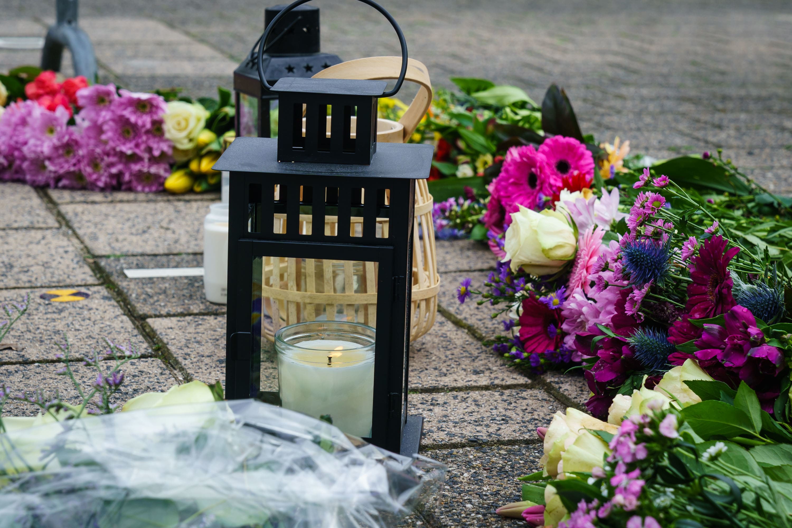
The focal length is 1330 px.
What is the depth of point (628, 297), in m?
1.235
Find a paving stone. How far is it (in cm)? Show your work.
Position in the image: (127, 196)
Opposite edges: (50, 196), (219, 197)
Size in pixels = √((219 - 50)² + (197 - 196)²) = 169 px
Actual size ≈ 27.2 cm
Distance from the camera = focal length × actual size / size in pixels = 1330 × 27.2 / 169 = 214.1 cm
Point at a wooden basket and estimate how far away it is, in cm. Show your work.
Position in the image: (356, 278)
Opposite edges: (330, 318), (418, 62)
Size in pixels = √((418 - 330)² + (318 - 62)²) = 271 px
Actual size ≈ 26.8 cm
Distance from the camera = focal length × actual size / size in pixels = 1330 × 26.8 / 271 = 131.5 cm
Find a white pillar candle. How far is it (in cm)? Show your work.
Position in the image: (216, 253)
Opposite edges: (215, 301), (216, 203)
Size in pixels = √((216 - 215)² + (301 - 203)²) = 98 px
Actual size ≈ 11.7 cm
Distance from the camera = focal length × actual size / size in pixels = 1330 × 11.7 / 98 = 158.8 cm
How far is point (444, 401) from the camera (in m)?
1.364
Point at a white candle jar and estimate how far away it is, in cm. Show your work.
Position in the image: (328, 372)
Opposite edges: (296, 324), (370, 436)
Size in pixels = √((370 - 296)² + (436 - 324)²) = 134 px
Actual size ≈ 11.4 cm
Distance from the camera = focal length × actual size / size in pixels = 1330 × 11.4 / 134 = 113.1 cm
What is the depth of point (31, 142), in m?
2.123
